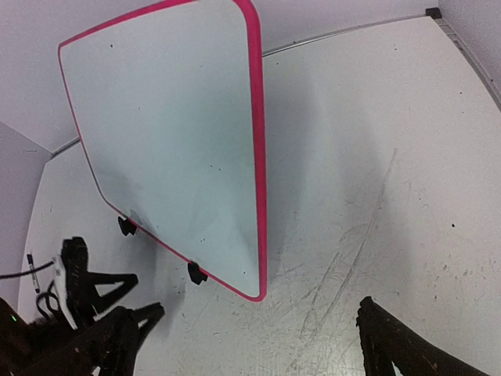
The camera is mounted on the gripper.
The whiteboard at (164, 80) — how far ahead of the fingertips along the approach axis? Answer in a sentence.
Measured along the approach axis, the fingertips are short of the whiteboard by 14.6 centimetres.
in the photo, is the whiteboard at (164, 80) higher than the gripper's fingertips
Yes.
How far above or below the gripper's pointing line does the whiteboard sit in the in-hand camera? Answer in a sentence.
In the gripper frame, the whiteboard's up/down displacement from the approach line is 7.7 centimetres up.
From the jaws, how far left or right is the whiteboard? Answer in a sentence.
Measured sideways from the fingers, the position of the whiteboard is 6.3 centimetres left.
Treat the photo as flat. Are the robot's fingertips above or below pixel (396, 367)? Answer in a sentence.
The robot's fingertips appear above pixel (396, 367) in the photo.
